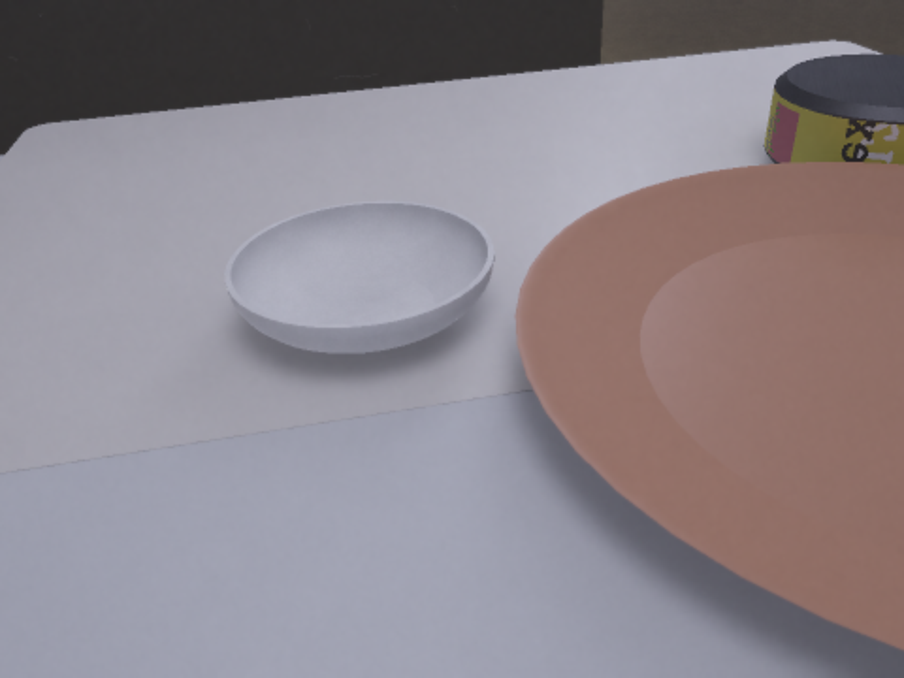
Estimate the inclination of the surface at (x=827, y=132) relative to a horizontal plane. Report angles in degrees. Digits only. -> 90
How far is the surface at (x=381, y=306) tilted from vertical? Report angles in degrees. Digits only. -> 90
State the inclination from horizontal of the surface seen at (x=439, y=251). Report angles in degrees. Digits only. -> 40
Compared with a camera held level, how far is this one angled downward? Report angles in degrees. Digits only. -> 33
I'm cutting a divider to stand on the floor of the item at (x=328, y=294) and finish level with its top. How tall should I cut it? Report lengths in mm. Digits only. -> 19
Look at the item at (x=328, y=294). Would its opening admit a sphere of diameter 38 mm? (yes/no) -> yes
